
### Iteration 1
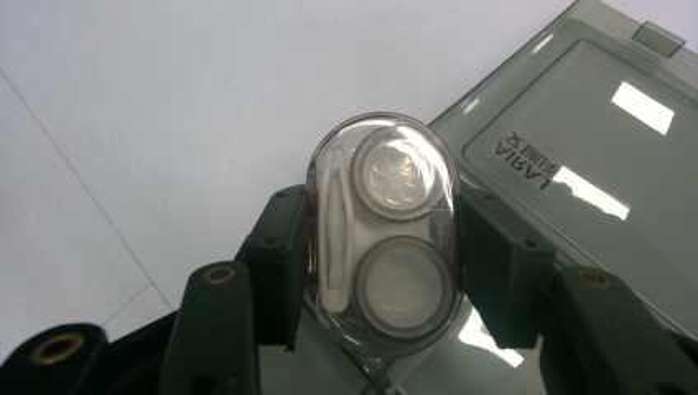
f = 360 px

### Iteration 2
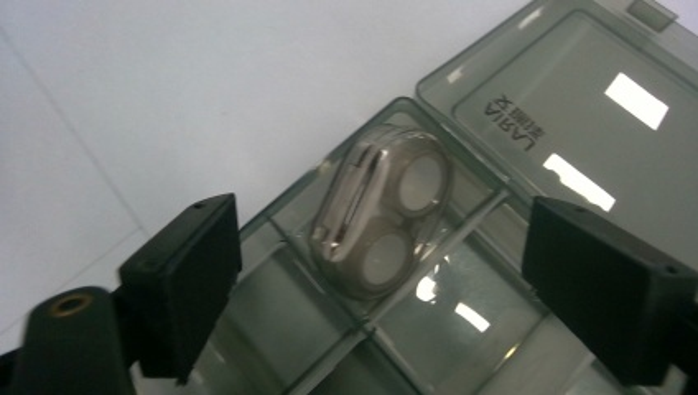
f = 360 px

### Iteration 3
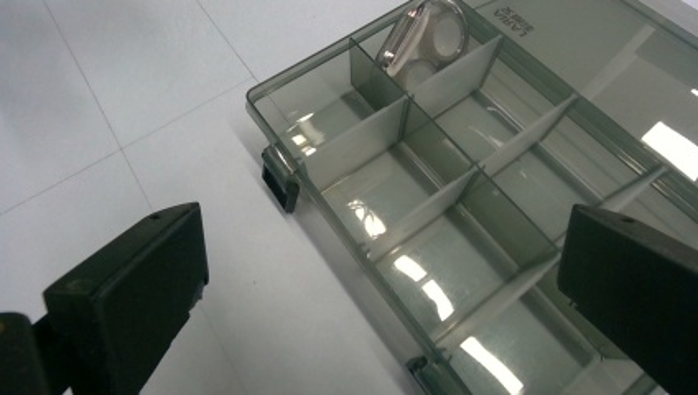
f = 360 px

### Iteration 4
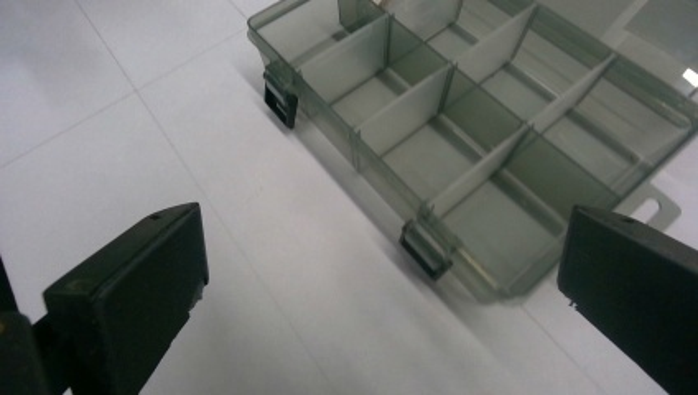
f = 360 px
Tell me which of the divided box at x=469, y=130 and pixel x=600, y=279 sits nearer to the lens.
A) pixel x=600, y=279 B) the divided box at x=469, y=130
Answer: A
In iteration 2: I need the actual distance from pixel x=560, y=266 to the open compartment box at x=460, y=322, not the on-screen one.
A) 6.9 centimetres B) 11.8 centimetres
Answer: A
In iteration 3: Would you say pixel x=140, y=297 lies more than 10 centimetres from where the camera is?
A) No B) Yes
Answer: A
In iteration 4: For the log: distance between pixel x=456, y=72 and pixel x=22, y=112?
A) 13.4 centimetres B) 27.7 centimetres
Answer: B
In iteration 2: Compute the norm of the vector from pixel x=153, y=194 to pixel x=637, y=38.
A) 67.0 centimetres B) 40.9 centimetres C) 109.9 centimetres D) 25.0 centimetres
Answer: D
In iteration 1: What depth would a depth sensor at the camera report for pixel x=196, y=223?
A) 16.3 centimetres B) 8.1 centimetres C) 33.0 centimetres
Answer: A
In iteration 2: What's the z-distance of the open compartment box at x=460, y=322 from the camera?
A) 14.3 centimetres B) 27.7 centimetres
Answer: A
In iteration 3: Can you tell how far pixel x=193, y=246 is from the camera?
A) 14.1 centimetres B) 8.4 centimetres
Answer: B
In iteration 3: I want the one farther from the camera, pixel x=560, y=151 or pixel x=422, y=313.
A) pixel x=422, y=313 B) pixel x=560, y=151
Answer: B
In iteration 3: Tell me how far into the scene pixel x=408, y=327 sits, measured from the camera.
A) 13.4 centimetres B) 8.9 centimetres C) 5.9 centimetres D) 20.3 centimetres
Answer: A
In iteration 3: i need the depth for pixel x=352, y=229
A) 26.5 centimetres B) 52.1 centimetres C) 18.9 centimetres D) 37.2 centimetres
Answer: C
